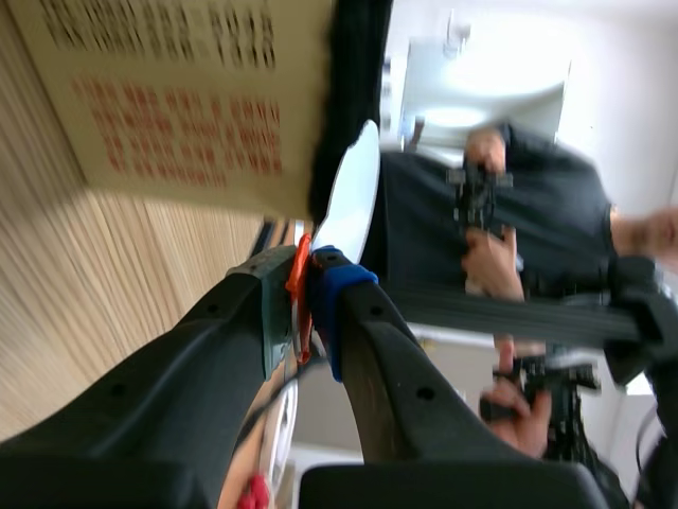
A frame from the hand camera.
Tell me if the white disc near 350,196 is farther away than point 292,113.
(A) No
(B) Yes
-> (B) Yes
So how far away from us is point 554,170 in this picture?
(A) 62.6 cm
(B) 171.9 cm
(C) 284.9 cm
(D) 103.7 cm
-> (D) 103.7 cm
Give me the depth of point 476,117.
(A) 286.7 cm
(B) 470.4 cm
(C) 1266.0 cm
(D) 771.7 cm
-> (A) 286.7 cm
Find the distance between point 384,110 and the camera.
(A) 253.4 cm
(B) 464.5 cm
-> (A) 253.4 cm
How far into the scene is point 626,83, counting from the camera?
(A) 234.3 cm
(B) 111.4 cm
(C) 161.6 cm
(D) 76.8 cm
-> (A) 234.3 cm
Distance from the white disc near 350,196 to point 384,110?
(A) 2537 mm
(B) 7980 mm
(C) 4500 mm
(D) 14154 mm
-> (A) 2537 mm
